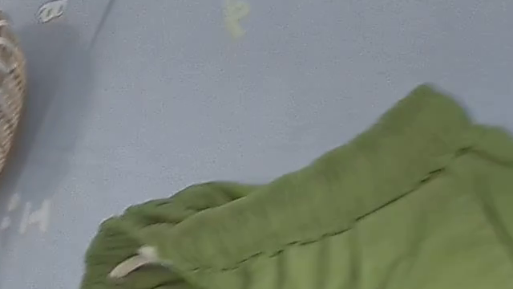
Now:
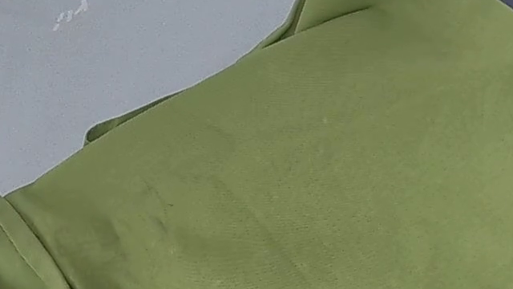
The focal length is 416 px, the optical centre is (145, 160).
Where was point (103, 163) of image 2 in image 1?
out of view
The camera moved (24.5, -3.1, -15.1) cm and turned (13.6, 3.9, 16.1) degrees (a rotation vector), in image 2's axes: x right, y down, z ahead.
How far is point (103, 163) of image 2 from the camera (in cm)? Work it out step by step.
Same point in image 1: out of view, so can't triangulate
Estimated depth ≈ 26.0 cm
